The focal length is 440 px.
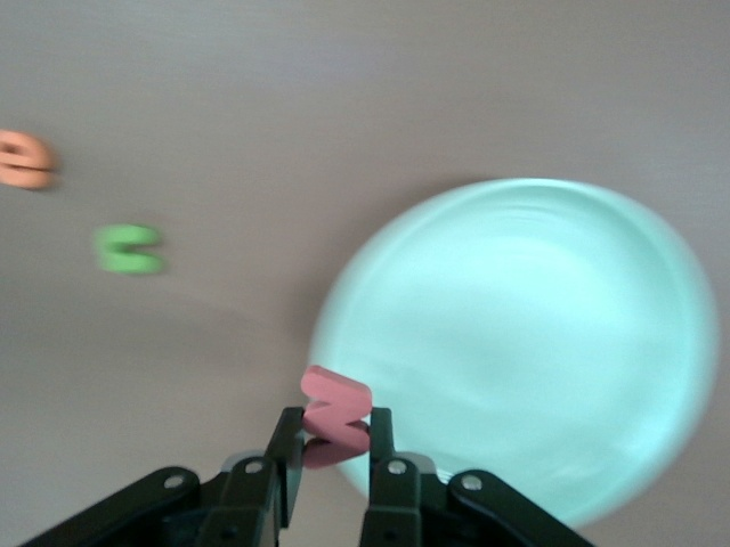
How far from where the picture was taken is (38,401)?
0.784ft

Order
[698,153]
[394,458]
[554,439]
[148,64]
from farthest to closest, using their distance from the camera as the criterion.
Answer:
[554,439]
[698,153]
[148,64]
[394,458]

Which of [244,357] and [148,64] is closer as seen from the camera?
[148,64]

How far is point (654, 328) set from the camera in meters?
0.236

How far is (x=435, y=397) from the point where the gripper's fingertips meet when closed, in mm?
94

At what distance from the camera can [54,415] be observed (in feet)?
0.792

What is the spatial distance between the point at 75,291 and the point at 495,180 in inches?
8.76

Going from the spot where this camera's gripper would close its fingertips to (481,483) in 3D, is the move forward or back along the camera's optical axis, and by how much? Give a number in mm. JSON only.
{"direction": "back", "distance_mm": 56}

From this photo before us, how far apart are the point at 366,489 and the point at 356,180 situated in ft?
0.542

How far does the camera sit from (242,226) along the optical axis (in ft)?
0.732

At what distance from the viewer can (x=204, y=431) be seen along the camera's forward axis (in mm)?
248

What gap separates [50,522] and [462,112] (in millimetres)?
326

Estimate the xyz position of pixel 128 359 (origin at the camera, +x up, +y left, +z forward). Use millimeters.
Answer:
(-45, 129, 236)

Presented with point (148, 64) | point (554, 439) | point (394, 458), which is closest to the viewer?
point (394, 458)

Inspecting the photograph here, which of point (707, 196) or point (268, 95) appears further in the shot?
point (707, 196)

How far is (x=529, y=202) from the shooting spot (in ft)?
0.700

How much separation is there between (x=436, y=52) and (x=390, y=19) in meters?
0.026

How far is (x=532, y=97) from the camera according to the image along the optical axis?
0.216 m

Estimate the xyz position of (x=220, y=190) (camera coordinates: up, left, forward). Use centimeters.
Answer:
(4.2, 7.3, 21.9)

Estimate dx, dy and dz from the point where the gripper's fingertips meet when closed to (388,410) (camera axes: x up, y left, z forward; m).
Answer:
(0.012, -0.018, -0.010)

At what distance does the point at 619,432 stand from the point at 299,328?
0.190 metres

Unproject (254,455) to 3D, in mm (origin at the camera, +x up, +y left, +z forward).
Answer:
(-51, 32, 124)

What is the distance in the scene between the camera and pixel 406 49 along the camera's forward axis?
20.8cm

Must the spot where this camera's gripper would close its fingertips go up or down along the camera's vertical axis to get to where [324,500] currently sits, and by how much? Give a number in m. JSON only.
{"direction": "down", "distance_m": 0.075}

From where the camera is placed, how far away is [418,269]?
223mm

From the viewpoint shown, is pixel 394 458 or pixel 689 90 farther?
pixel 689 90

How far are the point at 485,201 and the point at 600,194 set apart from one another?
0.175 feet
